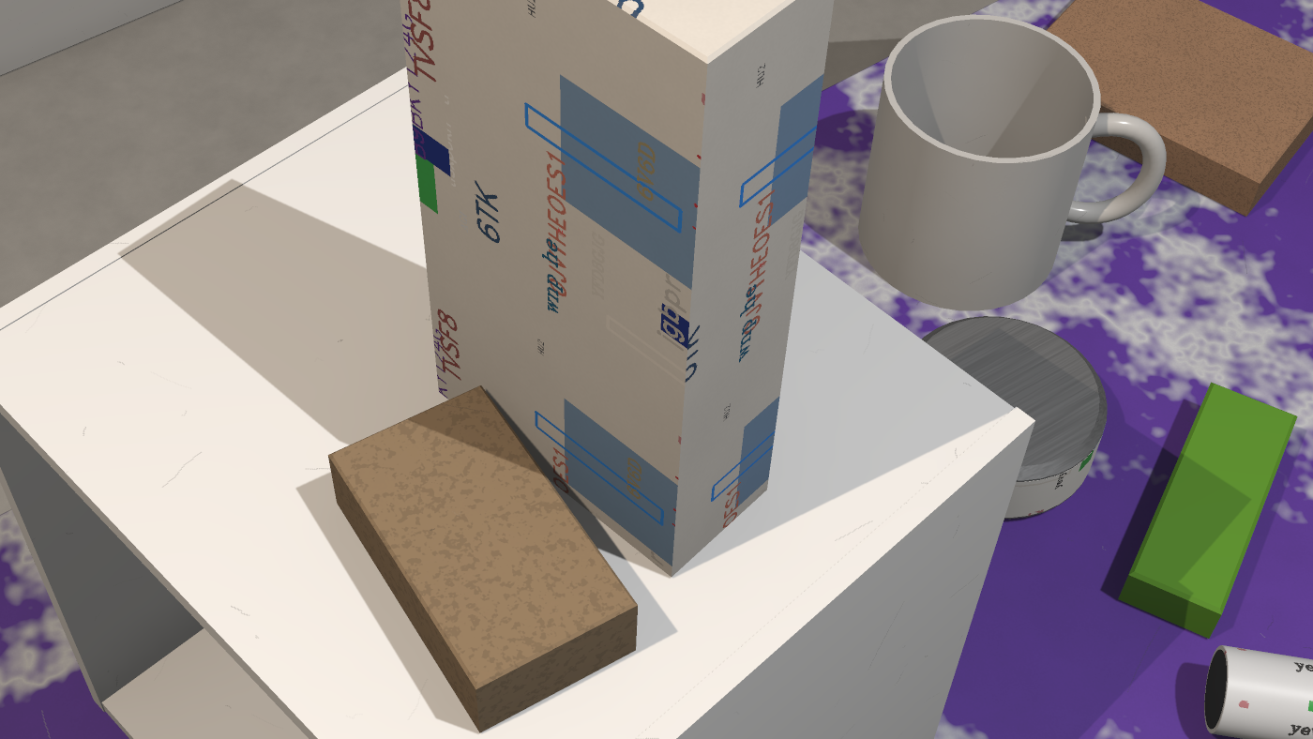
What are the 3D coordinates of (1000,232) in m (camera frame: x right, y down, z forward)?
(0.146, -0.058, 0.782)

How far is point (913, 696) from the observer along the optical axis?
0.608 meters

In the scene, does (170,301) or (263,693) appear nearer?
(170,301)

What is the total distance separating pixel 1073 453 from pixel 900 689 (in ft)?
0.592

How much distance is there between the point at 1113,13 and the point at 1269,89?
85 millimetres

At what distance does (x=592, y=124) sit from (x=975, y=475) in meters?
0.181

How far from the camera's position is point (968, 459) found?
510mm

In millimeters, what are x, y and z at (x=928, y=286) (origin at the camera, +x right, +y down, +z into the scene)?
(121, -37, 815)

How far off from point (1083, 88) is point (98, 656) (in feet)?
1.517

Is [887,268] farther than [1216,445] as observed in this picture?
Yes

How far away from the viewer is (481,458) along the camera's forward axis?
0.477 meters

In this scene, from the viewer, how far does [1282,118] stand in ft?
2.861

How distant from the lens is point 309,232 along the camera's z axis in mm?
556

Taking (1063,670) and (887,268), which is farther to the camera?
(887,268)

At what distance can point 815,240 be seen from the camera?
0.846m

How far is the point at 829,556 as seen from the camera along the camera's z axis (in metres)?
0.489

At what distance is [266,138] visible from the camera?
2.101 metres
